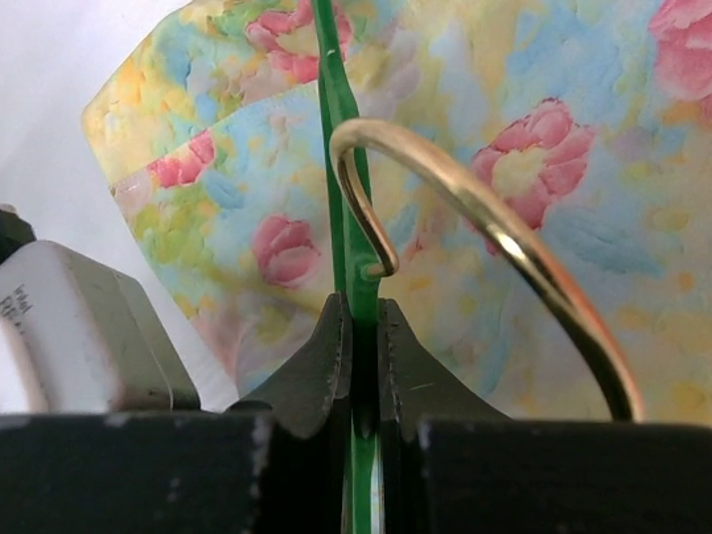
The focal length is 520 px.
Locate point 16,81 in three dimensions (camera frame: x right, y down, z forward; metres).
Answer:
(-0.226, -0.123, 0.343)

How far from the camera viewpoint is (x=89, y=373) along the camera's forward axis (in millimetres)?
94

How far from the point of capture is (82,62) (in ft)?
1.053

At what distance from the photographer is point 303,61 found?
0.213m

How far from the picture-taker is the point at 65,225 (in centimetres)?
31.7

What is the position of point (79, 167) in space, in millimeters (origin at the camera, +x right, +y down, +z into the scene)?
(-168, -61, 314)

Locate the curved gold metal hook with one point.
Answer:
[496, 226]

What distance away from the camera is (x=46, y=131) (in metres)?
0.328

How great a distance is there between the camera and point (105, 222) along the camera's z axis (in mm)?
303

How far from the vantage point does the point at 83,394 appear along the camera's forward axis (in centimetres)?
9.3

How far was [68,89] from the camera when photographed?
324 millimetres
